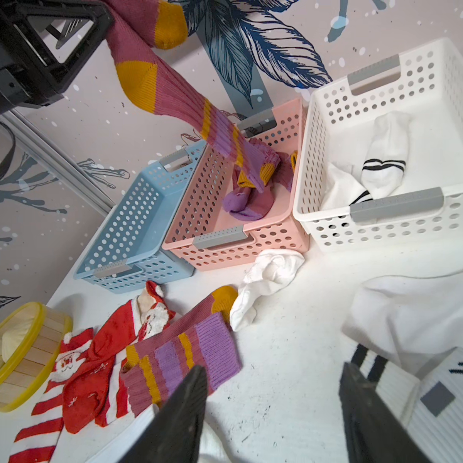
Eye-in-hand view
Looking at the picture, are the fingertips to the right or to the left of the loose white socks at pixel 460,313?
left
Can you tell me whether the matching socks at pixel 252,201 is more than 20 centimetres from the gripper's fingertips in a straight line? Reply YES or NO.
YES
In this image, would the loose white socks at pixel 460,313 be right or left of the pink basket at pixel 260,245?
right
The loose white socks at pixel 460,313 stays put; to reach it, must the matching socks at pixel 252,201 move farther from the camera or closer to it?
closer
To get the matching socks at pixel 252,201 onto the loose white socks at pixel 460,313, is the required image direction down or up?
down
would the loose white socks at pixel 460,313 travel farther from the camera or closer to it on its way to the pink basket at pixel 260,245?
farther
